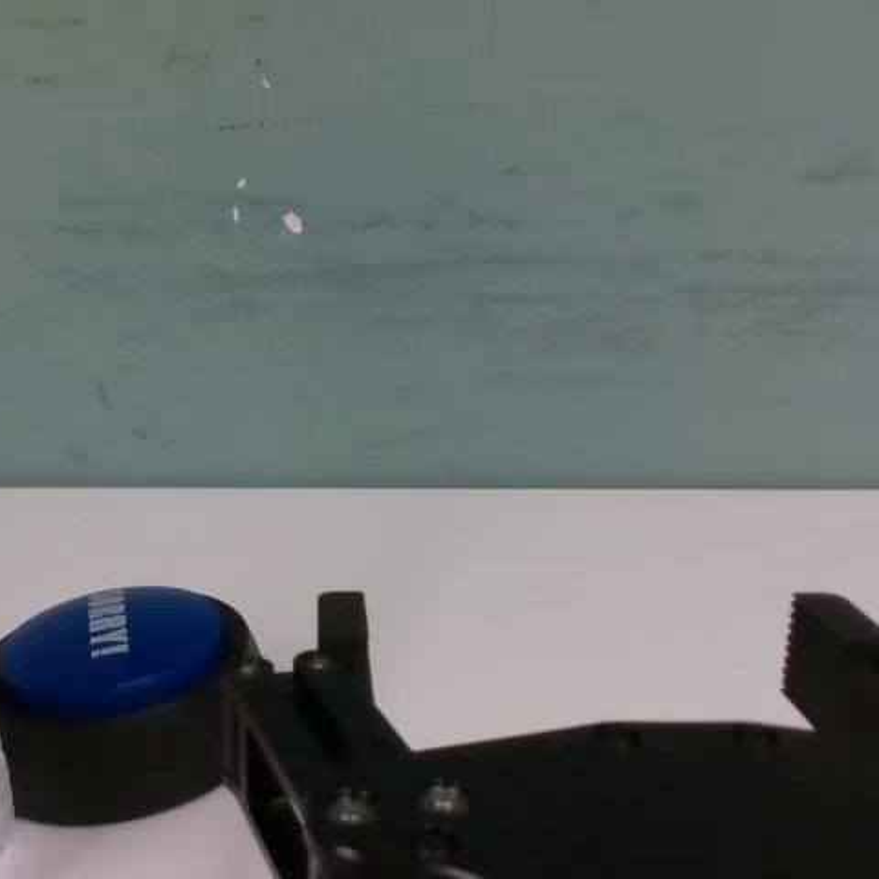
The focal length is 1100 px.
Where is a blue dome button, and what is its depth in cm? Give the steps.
Location: (103, 654)
Edge pixels: (1, 675), (222, 631)
Apparent size = √((222 − 1)² + (675 − 631)²) = 225 px
Physical size ≈ 6.1 cm
Distance = focal length × physical size ÷ apparent size = 1100 × 6.1 ÷ 225 = 29.8 cm
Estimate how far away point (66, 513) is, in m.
0.527
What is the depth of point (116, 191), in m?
0.505
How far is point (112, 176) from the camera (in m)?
0.503
